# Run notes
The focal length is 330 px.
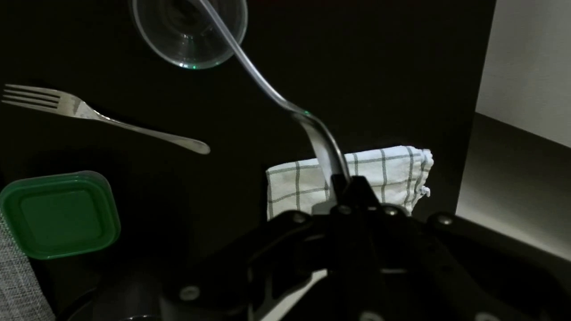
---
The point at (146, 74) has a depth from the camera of 313 mm.
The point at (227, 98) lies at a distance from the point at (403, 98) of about 221 mm.
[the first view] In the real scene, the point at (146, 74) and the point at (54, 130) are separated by 104 mm, point to point.
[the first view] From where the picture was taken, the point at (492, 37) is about 454 mm away.
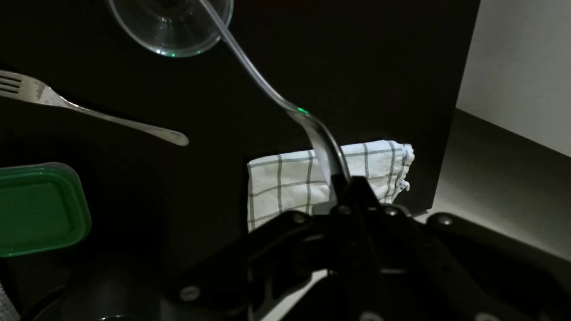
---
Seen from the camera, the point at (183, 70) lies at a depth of 313 mm.
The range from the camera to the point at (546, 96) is 460 mm.
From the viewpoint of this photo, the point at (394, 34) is 375 mm away.
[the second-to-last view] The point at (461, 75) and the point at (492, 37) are 89 mm apart.
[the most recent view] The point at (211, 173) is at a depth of 378 mm.
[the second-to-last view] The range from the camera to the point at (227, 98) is 347 mm.
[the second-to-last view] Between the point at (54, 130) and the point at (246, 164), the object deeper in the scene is the point at (246, 164).
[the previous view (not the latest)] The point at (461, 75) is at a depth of 425 mm.
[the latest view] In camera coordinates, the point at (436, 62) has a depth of 415 mm.
